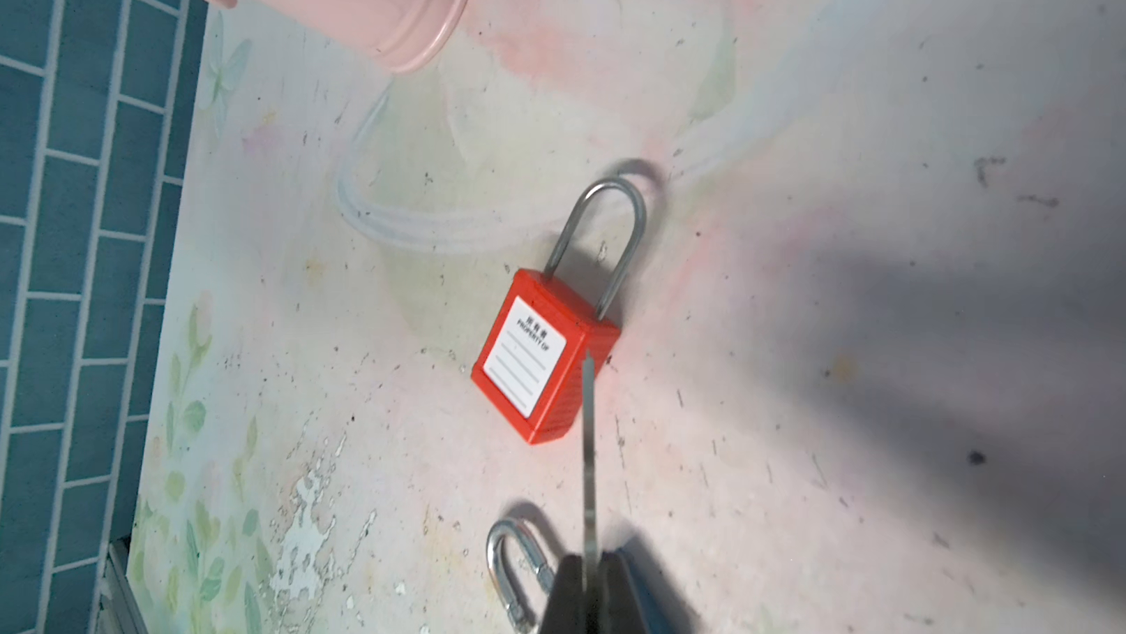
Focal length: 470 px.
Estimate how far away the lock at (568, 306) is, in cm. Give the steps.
True size ~ 4.1 cm
Opposite edges: (513, 279), (619, 332)
Size in the image = sqrt((619 - 513)**2 + (332 - 279)**2) = 119 px
Depth = focal length * true size / size in the image = 470 * 4.1 / 119 = 16.2 cm
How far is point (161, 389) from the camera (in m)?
0.46
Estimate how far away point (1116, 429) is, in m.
0.10
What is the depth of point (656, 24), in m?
0.17
